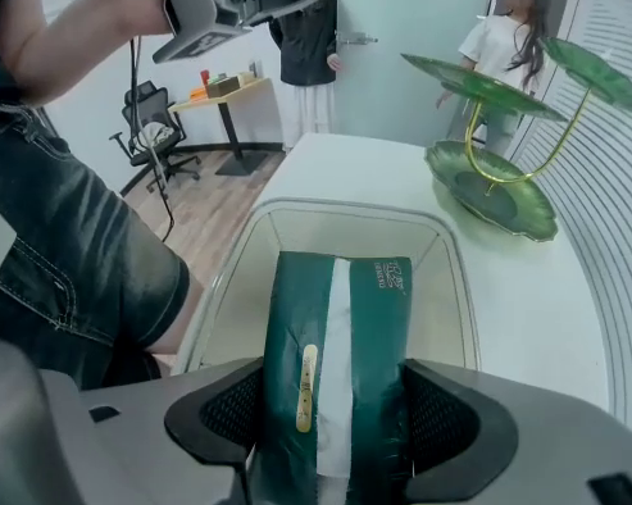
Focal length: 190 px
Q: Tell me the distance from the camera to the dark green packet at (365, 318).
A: around 9.1 centimeters
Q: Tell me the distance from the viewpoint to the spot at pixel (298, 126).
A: around 136.4 centimeters
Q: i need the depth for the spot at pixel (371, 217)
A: around 26.2 centimeters
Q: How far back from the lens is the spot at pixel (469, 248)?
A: around 22.1 centimeters
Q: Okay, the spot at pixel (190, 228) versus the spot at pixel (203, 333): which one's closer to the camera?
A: the spot at pixel (203, 333)
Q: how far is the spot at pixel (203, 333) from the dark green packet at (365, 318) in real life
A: around 18.7 centimeters
